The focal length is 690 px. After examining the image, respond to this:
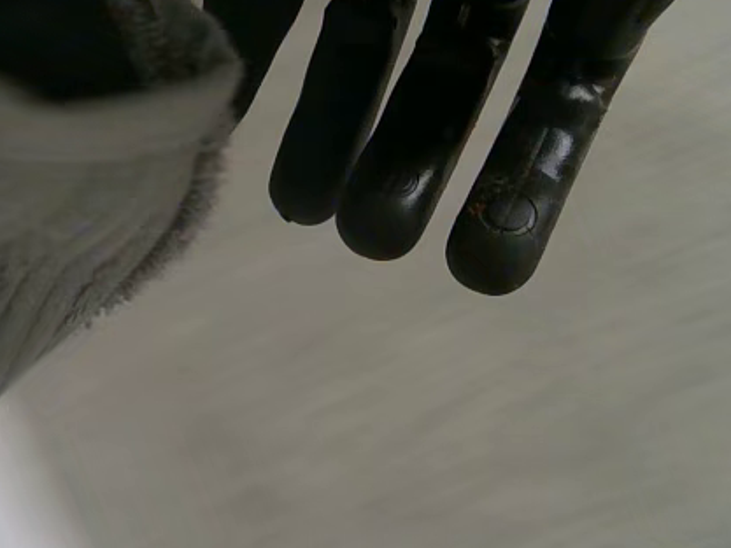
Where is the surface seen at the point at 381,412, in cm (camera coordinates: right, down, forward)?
(1.1, 10.5, 52.8)

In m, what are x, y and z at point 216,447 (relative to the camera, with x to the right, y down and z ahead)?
(-0.117, 0.136, 0.531)

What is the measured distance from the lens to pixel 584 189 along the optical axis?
1.732 ft

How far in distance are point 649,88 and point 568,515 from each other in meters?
0.32

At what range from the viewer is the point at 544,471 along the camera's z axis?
20.63 inches

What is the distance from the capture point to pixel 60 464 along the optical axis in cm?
53.5

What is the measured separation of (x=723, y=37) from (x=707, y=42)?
1.1 cm

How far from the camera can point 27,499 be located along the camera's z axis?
492mm

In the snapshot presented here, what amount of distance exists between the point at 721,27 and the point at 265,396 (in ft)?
1.41

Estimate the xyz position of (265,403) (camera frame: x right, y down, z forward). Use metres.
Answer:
(-0.078, 0.101, 0.531)

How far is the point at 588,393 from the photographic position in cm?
52.4

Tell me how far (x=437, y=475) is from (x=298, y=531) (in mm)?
115

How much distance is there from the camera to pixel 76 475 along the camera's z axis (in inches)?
21.04

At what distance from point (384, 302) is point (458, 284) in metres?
0.06

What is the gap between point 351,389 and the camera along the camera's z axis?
20.84 inches

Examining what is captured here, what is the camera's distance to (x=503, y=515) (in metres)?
0.52

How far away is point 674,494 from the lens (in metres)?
0.52

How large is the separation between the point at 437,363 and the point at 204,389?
18.1 centimetres
